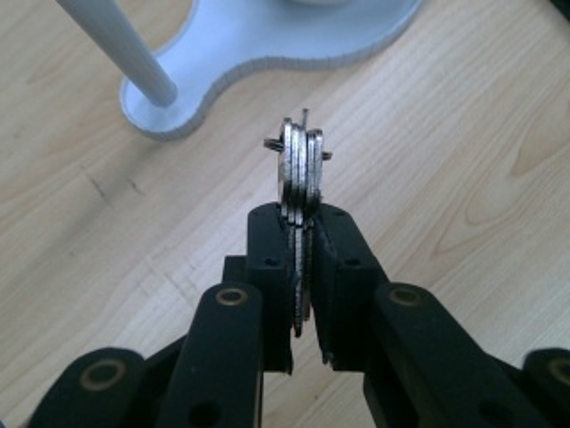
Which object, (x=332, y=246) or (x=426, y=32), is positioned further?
(x=426, y=32)

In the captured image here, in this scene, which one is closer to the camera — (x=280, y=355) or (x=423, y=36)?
(x=280, y=355)

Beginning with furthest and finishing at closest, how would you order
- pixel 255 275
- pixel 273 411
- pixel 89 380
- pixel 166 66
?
1. pixel 166 66
2. pixel 273 411
3. pixel 255 275
4. pixel 89 380

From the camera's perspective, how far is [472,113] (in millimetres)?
260

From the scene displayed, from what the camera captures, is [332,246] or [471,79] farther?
[471,79]

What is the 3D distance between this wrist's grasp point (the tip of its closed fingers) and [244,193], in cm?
14.7

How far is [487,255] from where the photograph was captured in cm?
24.6

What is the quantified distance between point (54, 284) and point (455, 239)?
0.264 m

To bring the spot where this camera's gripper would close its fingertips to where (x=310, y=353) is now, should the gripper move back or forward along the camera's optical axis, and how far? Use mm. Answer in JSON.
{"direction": "forward", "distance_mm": 127}

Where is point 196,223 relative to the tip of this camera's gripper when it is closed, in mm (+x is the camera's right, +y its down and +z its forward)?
(-60, -1, 141)

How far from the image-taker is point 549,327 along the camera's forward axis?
0.785 feet

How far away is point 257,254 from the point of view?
85 mm

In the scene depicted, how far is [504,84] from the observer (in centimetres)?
26.2

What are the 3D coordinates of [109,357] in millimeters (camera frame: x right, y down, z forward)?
(-27, 22, 58)

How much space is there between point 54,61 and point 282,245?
0.919 ft

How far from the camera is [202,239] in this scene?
25.3 centimetres

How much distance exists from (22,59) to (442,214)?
32.1 centimetres

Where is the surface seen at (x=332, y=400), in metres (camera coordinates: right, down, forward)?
(0.028, 0.113, 0.236)

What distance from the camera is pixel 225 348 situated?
60mm

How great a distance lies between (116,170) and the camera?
0.857ft

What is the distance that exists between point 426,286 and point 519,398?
0.664 ft

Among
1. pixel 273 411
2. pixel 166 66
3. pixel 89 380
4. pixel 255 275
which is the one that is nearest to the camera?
pixel 89 380

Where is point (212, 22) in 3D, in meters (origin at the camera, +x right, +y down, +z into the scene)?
(-0.050, -0.132, 0.262)

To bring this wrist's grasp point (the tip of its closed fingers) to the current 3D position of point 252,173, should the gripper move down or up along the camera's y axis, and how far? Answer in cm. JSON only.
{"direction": "up", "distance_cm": 3.4}

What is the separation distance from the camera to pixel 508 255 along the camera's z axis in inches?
9.68

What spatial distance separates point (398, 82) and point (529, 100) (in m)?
0.084

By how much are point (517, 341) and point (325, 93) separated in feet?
0.637
